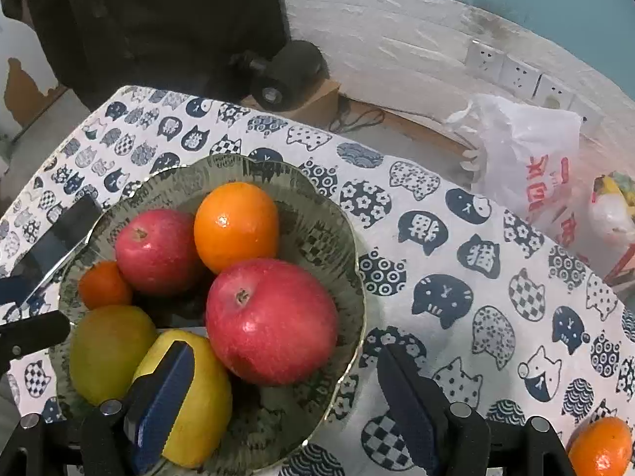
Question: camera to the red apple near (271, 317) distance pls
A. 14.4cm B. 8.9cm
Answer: A

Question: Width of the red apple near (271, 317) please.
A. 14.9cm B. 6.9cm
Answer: B

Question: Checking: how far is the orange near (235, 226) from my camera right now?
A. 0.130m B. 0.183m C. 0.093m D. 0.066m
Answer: B

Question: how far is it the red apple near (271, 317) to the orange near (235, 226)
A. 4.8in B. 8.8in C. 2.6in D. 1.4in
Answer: C

